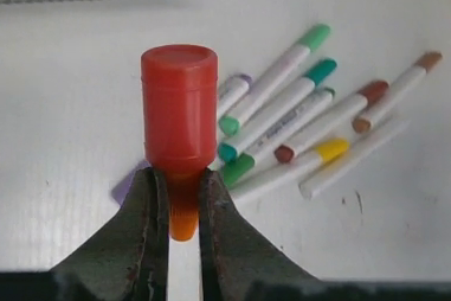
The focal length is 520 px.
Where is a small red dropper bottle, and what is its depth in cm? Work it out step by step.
Pixel: (176, 65)
Opposite edges: (145, 143), (216, 143)
Size in pixels = 216 - 145 = 71 px
Physical size ≈ 1.8 cm
Depth = focal length · physical size / size in pixels = 520 · 1.8 / 71 = 13.2 cm
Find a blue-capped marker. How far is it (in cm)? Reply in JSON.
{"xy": [298, 89], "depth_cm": 36.6}
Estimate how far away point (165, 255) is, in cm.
8.5
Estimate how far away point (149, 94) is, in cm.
12.6
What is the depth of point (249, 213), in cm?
34.3
